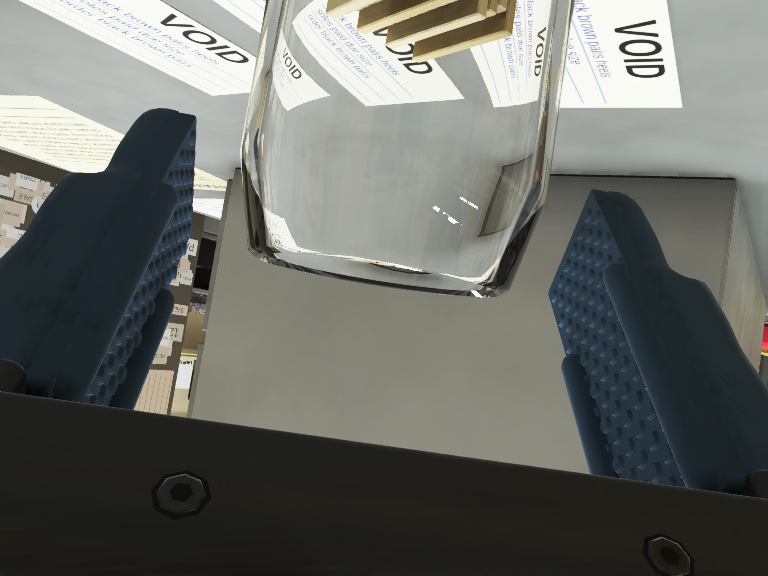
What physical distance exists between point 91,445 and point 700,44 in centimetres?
28.7

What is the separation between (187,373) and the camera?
376.0 cm

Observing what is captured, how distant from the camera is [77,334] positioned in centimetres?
8.7

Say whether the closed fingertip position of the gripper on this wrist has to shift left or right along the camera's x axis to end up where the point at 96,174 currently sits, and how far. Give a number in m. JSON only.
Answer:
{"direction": "left", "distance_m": 0.046}

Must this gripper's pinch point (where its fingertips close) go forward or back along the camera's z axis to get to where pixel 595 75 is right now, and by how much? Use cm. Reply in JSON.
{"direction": "forward", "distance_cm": 17.3}

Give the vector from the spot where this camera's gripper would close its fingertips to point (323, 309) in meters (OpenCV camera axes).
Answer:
(-0.049, 0.034, 0.429)

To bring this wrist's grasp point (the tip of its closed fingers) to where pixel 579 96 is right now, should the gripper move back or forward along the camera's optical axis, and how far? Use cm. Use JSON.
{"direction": "forward", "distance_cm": 20.1}

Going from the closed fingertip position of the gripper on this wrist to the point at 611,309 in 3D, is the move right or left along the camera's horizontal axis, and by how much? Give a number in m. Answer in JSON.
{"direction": "right", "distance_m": 0.040}

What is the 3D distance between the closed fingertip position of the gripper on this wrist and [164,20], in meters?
0.240

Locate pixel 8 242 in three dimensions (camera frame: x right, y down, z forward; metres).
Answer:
(-0.786, -0.095, 1.513)

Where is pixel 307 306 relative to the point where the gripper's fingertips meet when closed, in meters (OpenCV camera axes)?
(-0.063, 0.031, 0.437)

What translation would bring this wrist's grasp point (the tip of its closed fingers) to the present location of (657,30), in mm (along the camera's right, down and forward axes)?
(104, -82, 122)

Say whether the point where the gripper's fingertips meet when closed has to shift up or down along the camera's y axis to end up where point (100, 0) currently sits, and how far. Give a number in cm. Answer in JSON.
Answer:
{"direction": "up", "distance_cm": 11.4}

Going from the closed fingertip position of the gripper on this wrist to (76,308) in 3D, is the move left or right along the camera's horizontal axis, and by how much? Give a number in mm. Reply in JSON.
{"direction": "left", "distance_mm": 39}

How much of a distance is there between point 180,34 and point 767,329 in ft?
3.491

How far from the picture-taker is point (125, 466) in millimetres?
61

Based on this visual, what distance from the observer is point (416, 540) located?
61mm

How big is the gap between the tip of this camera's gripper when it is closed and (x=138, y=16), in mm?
247

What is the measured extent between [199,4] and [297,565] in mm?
308

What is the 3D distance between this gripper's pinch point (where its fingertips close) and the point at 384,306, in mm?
403
